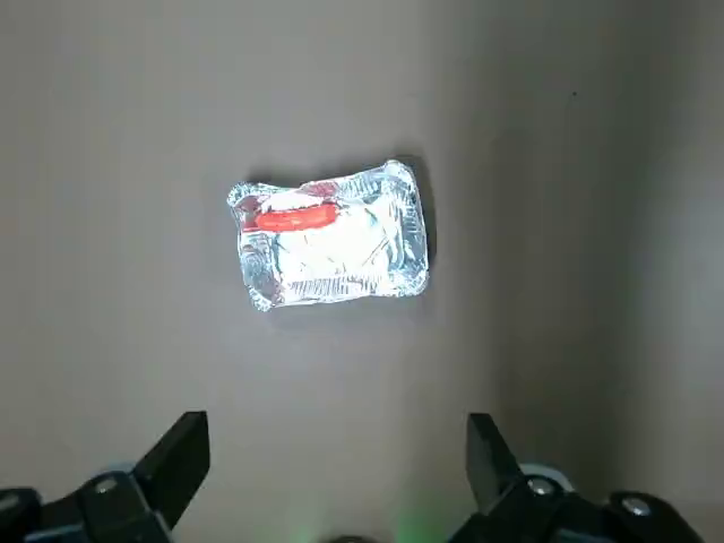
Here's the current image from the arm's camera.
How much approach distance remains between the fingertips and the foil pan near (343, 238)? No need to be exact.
around 39 centimetres

